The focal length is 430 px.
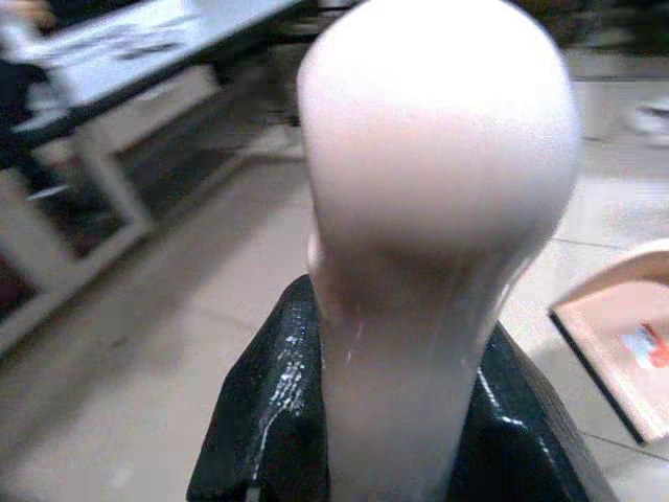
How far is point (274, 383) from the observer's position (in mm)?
58

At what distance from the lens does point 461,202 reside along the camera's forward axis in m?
0.05

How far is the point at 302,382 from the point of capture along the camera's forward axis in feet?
0.19

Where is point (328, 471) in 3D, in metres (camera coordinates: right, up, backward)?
(-0.001, -0.032, -0.062)

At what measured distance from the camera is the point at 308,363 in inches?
2.37

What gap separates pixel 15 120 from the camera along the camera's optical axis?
0.54 meters

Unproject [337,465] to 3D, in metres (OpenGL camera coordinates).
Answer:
(0.000, -0.031, -0.062)

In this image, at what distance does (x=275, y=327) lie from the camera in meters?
0.07

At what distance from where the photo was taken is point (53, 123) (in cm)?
58.5

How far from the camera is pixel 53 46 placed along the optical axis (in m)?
0.86

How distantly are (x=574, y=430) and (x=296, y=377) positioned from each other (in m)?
0.04

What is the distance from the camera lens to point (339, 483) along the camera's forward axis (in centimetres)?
6.2

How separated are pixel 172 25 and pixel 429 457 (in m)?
1.02

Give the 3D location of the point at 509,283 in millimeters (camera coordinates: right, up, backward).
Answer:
(25, -5, -61)

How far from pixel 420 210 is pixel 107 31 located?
1.08 meters
